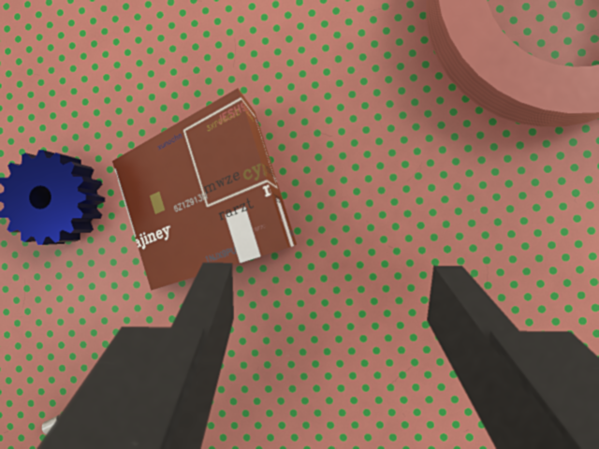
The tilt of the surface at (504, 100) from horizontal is 90 deg.
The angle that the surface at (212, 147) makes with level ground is 26 deg.
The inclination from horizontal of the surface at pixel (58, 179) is 0 deg.
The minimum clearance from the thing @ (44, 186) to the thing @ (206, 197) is 8mm.
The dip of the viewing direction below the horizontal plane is 85 deg.
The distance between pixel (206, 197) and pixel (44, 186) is 83mm.
